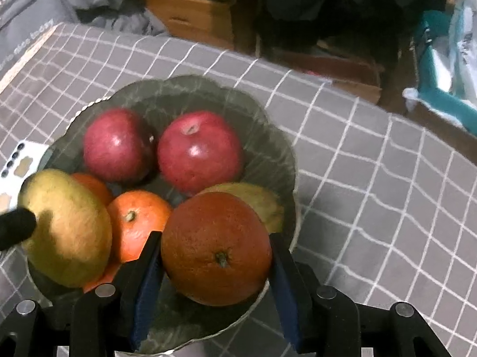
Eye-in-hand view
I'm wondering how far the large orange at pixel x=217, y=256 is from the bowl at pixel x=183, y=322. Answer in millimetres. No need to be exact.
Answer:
113 mm
